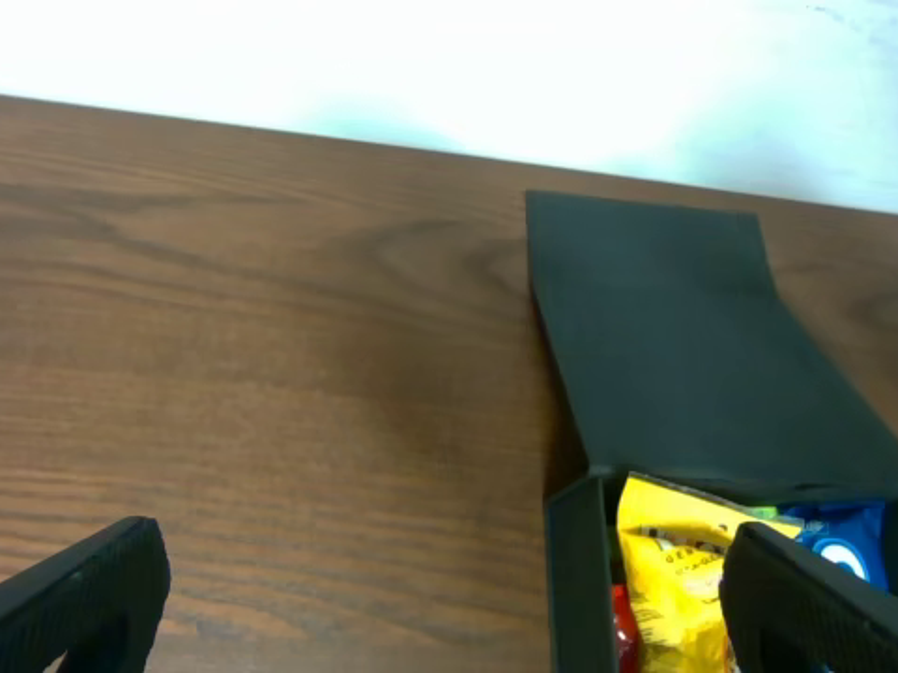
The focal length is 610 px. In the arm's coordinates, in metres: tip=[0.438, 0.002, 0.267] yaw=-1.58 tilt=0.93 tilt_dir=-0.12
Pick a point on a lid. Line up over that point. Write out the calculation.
Lid: pixel (717, 408)
Where the gripper would land: (359, 616)
Error right in the image ≈ 0.200 m
Error up in the image ≈ 0.114 m
Image right, in the arm's axes = (cos(yaw), sin(yaw)) = (cos(-1.58), sin(-1.58)) = (-0.009, -1.000)
Image up, in the arm's axes = (-sin(yaw), cos(yaw)) = (1.000, -0.009)
Move = error right · image right + error up · image up = 0.200 · (-0.009, -1.000) + 0.114 · (1.000, -0.009) = (0.112, -0.201) m
New position = tip + move = (0.438, 0.002) + (0.112, -0.201) = (0.550, -0.199) m
Distance to move = √(0.112² + (-0.201)²) = 0.230 m
Lined up before the move (within 0.02 m)? 0.230 ≥ 0.02, so no
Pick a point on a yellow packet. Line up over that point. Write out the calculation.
Yellow packet: pixel (680, 524)
Where the gripper would land: (359, 616)
Error right in the image ≈ 0.150 m
Error up in the image ≈ 0.040 m
Image right, in the arm's axes = (cos(yaw), sin(yaw)) = (cos(-1.58), sin(-1.58)) = (-0.009, -1.000)
Image up, in the arm's axes = (-sin(yaw), cos(yaw)) = (1.000, -0.009)
Move = error right · image right + error up · image up = 0.150 · (-0.009, -1.000) + 0.040 · (1.000, -0.009) = (0.039, -0.150) m
New position = tip + move = (0.438, 0.002) + (0.039, -0.150) = (0.477, -0.148) m
Distance to move = √(0.039² + (-0.150)²) = 0.155 m
Lined up before the move (within 0.02 m)? 0.155 ≥ 0.02, so no
